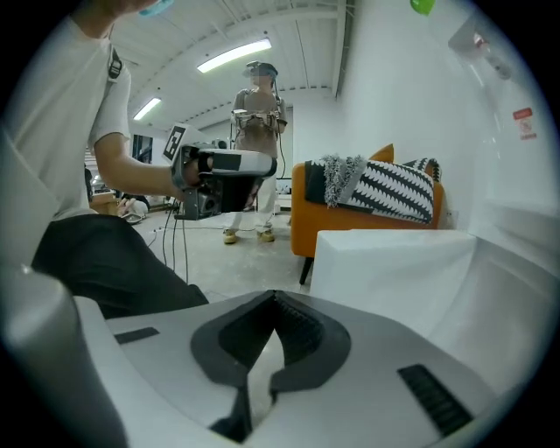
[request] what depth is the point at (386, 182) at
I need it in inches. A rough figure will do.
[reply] 15 inches.
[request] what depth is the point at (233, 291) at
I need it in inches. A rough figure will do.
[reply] 22 inches.
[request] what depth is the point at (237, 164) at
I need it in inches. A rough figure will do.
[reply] 6 inches.
